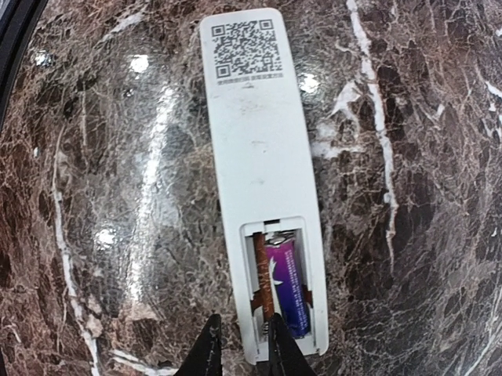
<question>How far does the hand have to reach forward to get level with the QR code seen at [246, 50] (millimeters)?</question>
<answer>approx. 47 mm</answer>
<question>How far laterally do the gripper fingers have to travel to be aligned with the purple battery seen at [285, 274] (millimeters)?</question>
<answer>15 mm right</answer>
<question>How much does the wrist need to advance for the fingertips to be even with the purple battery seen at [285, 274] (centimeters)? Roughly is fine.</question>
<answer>approx. 1 cm</answer>
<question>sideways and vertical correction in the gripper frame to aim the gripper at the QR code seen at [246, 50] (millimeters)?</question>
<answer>1 mm right; 95 mm up</answer>
